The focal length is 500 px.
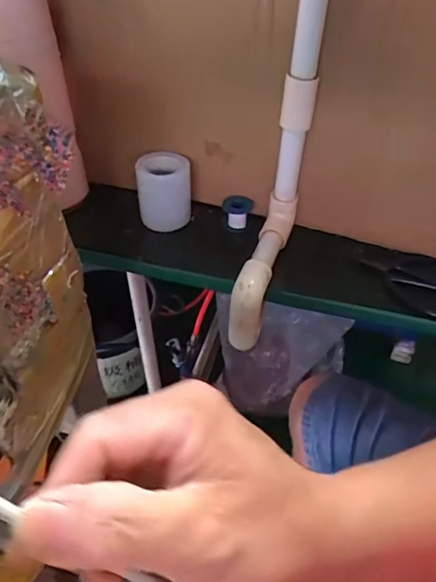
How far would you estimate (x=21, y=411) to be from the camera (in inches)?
12.51

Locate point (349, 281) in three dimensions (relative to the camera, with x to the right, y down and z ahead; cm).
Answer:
(12.0, -0.9, 44.8)

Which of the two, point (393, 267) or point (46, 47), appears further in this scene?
point (393, 267)

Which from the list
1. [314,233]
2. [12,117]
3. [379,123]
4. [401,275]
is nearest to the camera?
[12,117]

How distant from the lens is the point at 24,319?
312mm

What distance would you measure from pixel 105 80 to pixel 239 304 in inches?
9.41

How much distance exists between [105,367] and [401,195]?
2.399 ft

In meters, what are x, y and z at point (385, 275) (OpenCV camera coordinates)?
(0.153, -0.014, 0.447)

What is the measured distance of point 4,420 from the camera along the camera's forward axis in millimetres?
308

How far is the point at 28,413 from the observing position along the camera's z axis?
12.81 inches

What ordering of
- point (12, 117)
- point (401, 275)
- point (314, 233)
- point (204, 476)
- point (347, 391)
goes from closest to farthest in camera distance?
1. point (204, 476)
2. point (12, 117)
3. point (401, 275)
4. point (314, 233)
5. point (347, 391)

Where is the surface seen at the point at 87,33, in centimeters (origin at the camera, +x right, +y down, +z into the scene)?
(-11.1, -22.0, 42.4)

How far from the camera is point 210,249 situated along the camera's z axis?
0.480 metres

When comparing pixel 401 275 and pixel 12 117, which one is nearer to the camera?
pixel 12 117

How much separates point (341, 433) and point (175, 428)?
410 millimetres

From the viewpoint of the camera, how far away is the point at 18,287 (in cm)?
30.7

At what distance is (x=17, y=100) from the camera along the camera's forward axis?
25.8 centimetres

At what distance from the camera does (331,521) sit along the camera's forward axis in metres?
0.198

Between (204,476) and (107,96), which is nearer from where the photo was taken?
(204,476)

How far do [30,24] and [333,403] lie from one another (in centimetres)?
47.4

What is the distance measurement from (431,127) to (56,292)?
0.963 feet

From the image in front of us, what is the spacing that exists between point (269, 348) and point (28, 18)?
28.90 inches

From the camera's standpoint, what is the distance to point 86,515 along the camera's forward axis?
0.163 m
